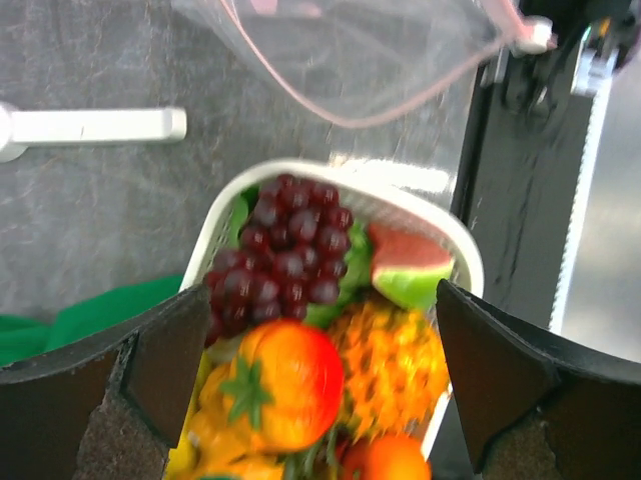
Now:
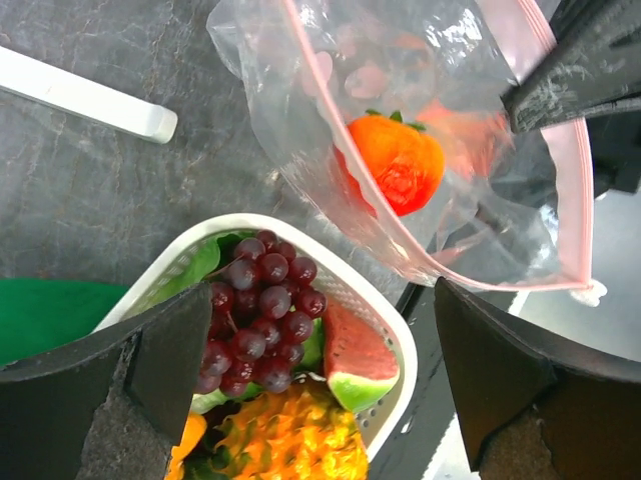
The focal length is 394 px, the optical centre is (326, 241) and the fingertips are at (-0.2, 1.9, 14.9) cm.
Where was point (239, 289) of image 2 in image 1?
[270, 225]
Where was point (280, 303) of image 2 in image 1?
[306, 225]
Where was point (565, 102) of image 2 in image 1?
out of view
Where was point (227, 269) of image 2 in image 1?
[254, 212]
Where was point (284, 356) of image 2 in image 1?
[328, 272]
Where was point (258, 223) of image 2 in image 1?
[275, 169]
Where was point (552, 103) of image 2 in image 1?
out of view
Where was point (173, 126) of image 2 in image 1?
[184, 119]
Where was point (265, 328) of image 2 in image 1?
[302, 252]
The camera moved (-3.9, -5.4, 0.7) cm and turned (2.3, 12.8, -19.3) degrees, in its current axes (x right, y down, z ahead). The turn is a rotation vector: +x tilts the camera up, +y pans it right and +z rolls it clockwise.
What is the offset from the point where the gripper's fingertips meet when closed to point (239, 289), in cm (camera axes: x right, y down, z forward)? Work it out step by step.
Match in image 1: (270, 225)
Lens distortion: small
Without the rotation = (270, 225) rotated by (-2.3, -12.8, 19.3) degrees = (184, 206)
Shift in y = 206 - 289 = -83 px
Pixels from centre = 206 - 241 = -35 px
Depth = (focal length * move down - pixels from centre * move ahead) / shift = (394 * (-5.4) - (-35) * 0.7) / (-83) = (-2127.6 - (-24.5)) / (-83) = -2103.1 / (-83) = 25.3 cm
Right of the camera = (x - centre x) * depth / focal length = (239 - 326) * 25.3 / 394 = -5.6 cm
Down from the camera = (y - centre y) * depth / focal length = (289 - 241) * 25.3 / 394 = 3.1 cm
From the fingertips = (right, down, depth) - fingertips = (-5.6, 3.1, 25.3) - (-0.2, 1.9, 14.9) = (-5.4, 1.2, 10.4) cm
Between the fingers? no
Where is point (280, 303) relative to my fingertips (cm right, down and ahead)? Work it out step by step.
Match in image 1: (306, 225)
Lens distortion: small
Without the rotation = (306, 225) rotated by (-2.3, -12.8, 19.3) degrees = (221, 219)
Shift in y = 219 - 303 = -84 px
Pixels from centre = 219 - 241 = -22 px
Depth = (focal length * move down - pixels from centre * move ahead) / shift = (394 * (-5.4) - (-22) * 0.7) / (-84) = (-2127.6 - (-15.4)) / (-84) = -2112.2 / (-84) = 25.1 cm
Right of the camera = (x - centre x) * depth / focal length = (280 - 326) * 25.1 / 394 = -2.9 cm
Down from the camera = (y - centre y) * depth / focal length = (303 - 241) * 25.1 / 394 = 3.9 cm
From the fingertips = (right, down, depth) - fingertips = (-2.9, 3.9, 25.1) - (-0.2, 1.9, 14.9) = (-2.7, 2.0, 10.2) cm
Between the fingers? no
